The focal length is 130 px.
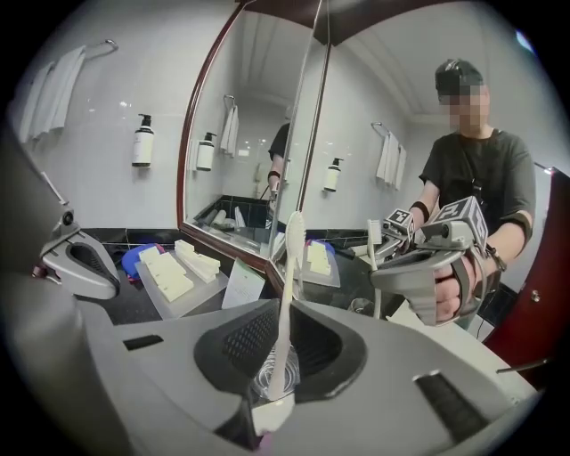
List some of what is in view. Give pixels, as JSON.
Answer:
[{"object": "cup", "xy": [267, 381]}, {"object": "white toothbrush", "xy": [286, 295]}]

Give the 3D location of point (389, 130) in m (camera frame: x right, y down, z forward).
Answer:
(0.812, -0.801, 0.748)

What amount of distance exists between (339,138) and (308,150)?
0.223m

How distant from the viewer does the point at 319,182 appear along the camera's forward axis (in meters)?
0.644

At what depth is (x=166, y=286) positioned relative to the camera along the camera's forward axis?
0.245 meters

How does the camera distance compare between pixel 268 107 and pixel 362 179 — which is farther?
pixel 268 107

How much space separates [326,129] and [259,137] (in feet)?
3.768

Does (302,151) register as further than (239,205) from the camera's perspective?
No

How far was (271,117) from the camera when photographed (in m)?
1.316

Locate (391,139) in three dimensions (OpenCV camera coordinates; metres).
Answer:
(0.763, -0.675, 0.710)

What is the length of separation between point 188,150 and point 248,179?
1.215 metres

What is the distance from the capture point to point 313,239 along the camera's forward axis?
2.592ft

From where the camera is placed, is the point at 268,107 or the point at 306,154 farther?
the point at 268,107

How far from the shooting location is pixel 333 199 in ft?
2.416

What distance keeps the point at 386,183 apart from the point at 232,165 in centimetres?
154.8

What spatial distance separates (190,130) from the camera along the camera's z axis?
1.042 feet

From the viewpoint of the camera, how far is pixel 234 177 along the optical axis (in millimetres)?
1429

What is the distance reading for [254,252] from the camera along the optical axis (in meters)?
0.327
